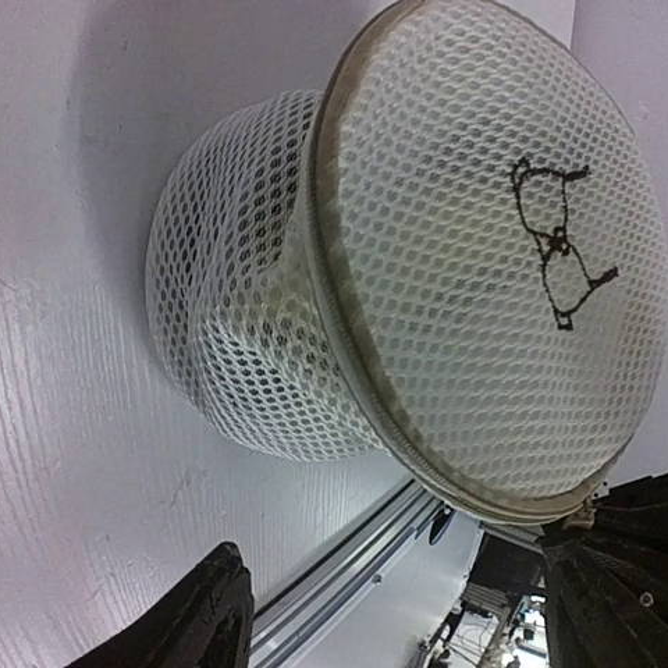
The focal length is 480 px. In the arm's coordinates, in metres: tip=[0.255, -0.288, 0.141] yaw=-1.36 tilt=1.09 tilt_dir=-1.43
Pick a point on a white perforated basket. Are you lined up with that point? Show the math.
White perforated basket: pixel (451, 309)
Spot straight below the gripper: (81, 386)
Gap right in the picture ≈ 0.052 m
Gap up in the picture ≈ 0.036 m
Picture right, in the arm's axes = (cos(yaw), sin(yaw)) = (cos(-1.36), sin(-1.36)) = (0.209, -0.978)
Picture up, in the arm's axes = (-sin(yaw), cos(yaw)) = (0.978, 0.209)
Move = gap right × picture right + gap up × picture up = 0.052 × (0.209, -0.978) + 0.036 × (0.978, 0.209) = (0.046, -0.043) m
Target = tip + move = (0.255, -0.288) + (0.046, -0.043) = (0.301, -0.331) m
Length of the move = √(0.046² + (-0.043)²) = 0.063 m
Lined up (within 0.02 m)? 0.063 ≥ 0.02, so no
